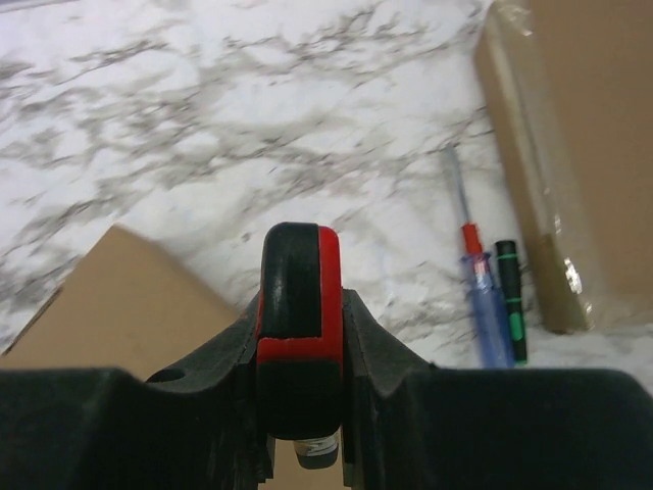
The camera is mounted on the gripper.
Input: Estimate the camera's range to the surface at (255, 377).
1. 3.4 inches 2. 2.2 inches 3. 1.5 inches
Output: 1
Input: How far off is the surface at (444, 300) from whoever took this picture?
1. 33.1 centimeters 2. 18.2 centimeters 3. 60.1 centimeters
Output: 1
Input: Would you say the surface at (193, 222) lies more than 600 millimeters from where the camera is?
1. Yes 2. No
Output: 2
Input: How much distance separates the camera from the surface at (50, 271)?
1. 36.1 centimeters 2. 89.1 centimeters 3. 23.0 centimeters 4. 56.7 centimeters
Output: 1
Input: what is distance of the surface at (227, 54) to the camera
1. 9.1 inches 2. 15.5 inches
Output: 2
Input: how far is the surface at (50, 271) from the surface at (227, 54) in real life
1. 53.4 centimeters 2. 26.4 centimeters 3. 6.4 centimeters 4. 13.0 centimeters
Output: 2
